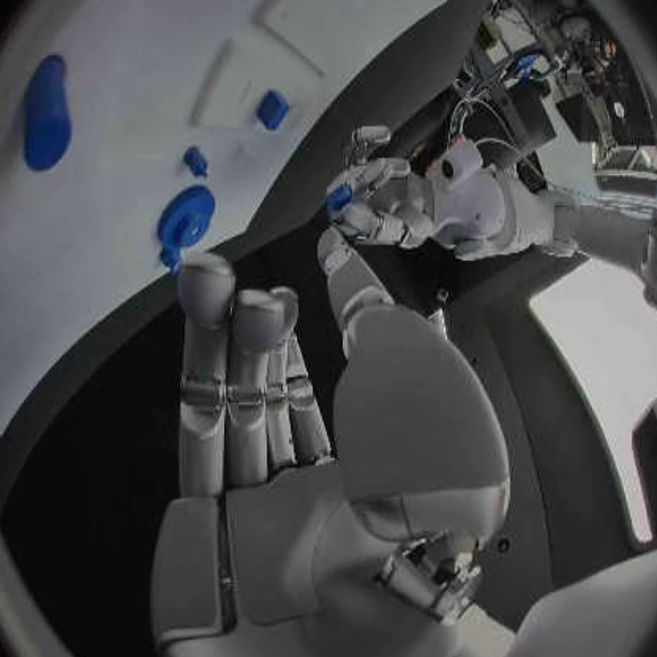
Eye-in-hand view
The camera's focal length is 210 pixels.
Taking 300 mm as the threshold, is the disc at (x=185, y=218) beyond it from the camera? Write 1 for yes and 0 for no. 0
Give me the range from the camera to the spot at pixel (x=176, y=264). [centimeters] 18.6 cm
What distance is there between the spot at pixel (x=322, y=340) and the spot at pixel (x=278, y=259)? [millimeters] 433 mm
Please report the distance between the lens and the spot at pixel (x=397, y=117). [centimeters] 42.4 cm
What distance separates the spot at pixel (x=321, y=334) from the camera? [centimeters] 122.3 cm
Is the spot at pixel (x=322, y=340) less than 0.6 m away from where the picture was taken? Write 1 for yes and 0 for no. 0
